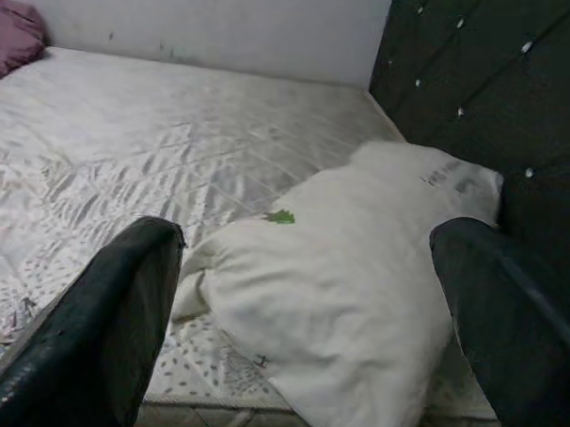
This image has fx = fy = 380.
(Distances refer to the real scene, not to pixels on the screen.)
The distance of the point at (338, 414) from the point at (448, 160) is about 50 centimetres.
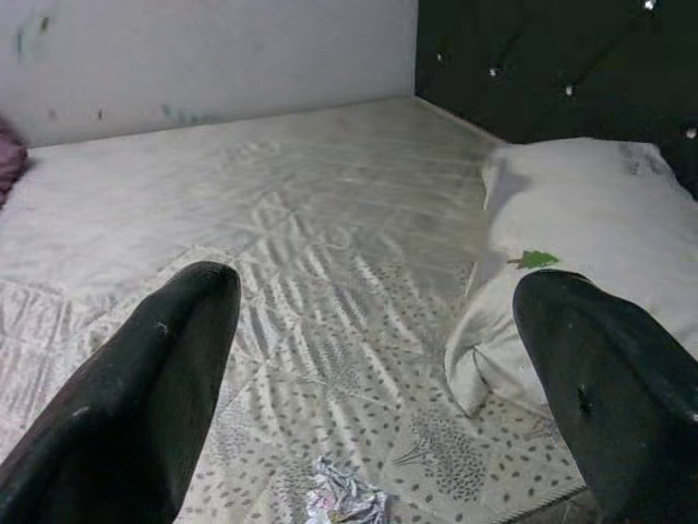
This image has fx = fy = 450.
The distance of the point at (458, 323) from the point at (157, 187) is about 80 centimetres.
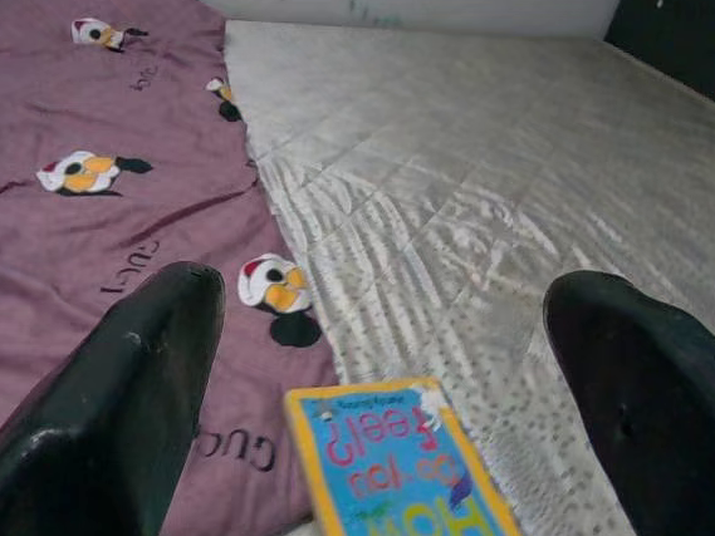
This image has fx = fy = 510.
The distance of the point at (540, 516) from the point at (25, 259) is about 55 centimetres.
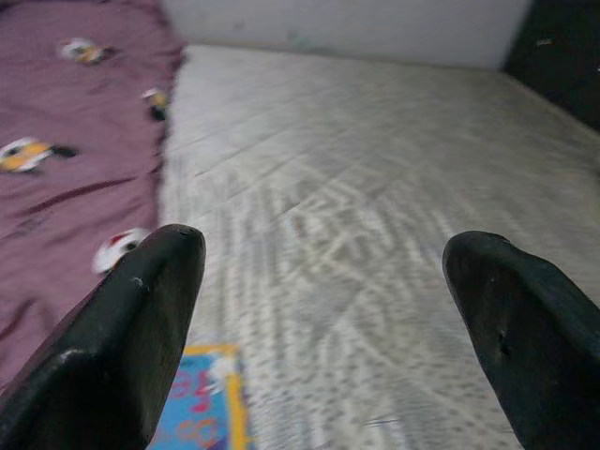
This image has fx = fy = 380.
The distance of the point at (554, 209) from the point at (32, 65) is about 119 centimetres.
